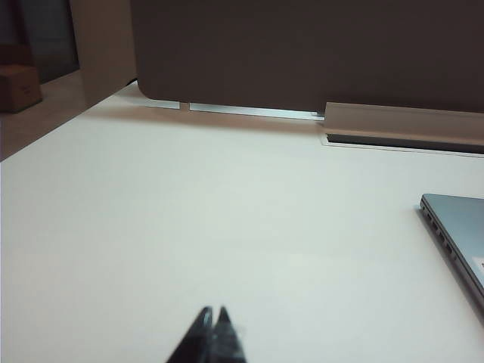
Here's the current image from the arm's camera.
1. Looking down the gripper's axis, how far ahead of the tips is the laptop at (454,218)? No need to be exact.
27 cm.
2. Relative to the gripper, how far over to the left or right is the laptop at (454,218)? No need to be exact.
Right: 25 cm.
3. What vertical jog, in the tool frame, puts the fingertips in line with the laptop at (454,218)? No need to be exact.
Down: 16 cm.
